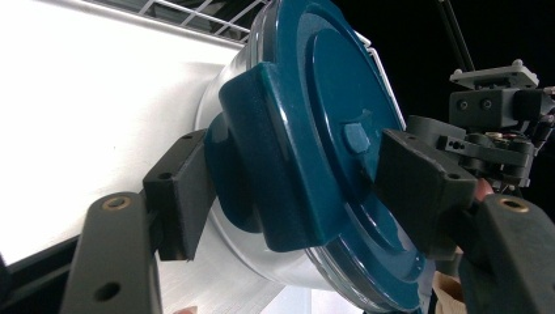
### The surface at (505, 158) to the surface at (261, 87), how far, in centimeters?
About 16.5 cm

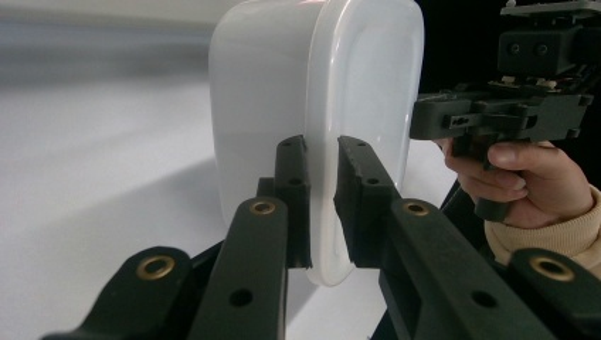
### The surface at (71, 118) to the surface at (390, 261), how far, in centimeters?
About 18.6 cm

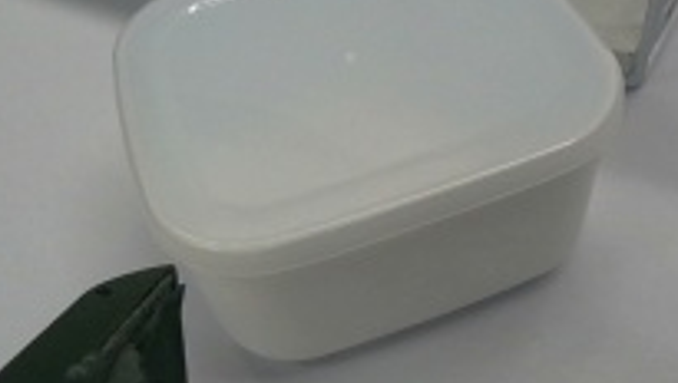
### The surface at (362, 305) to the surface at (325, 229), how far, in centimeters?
About 3.6 cm

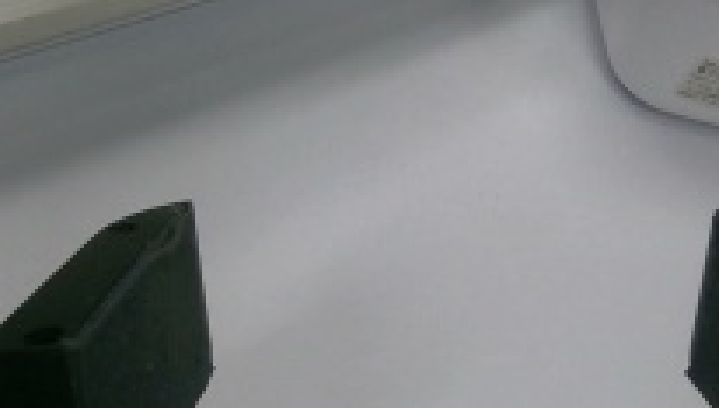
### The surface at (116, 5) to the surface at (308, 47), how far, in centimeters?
About 6.2 cm

